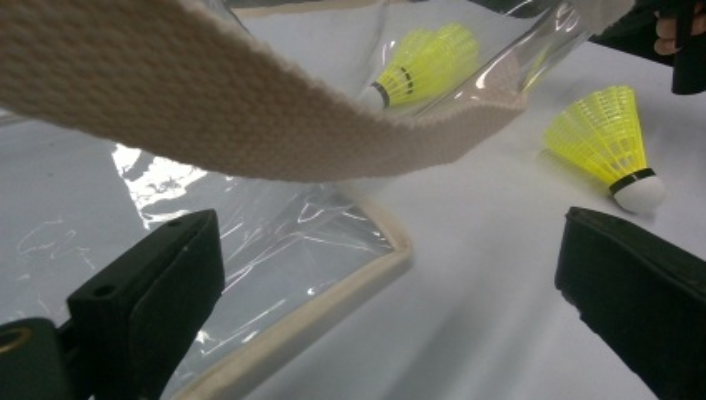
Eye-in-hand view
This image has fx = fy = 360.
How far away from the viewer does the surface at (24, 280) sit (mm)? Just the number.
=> 158
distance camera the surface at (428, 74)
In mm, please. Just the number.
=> 291
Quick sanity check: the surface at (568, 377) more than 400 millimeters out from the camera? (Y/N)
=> N
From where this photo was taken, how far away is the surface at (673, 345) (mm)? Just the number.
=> 62
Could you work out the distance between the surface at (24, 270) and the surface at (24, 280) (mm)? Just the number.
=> 6
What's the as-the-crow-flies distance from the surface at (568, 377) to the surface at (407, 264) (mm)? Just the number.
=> 86
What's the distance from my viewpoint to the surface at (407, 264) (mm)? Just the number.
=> 190
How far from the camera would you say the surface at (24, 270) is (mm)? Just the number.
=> 161
